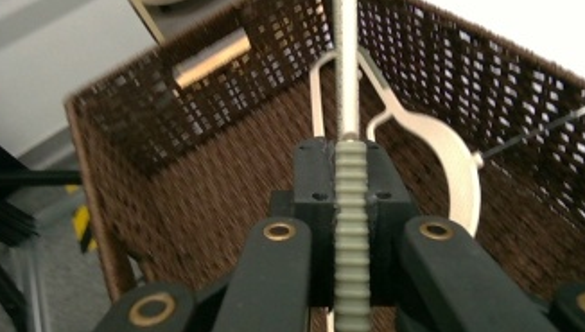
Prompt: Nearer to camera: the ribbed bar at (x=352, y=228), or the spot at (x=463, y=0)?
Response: the ribbed bar at (x=352, y=228)

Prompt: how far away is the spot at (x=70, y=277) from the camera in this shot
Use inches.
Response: 44.1 in

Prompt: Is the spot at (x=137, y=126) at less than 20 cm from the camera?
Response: no

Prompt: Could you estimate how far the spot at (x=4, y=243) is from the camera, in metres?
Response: 1.202 m

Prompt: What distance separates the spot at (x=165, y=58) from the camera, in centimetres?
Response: 33.8 cm

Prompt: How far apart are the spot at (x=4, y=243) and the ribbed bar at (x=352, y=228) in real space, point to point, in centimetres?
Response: 144.8 cm

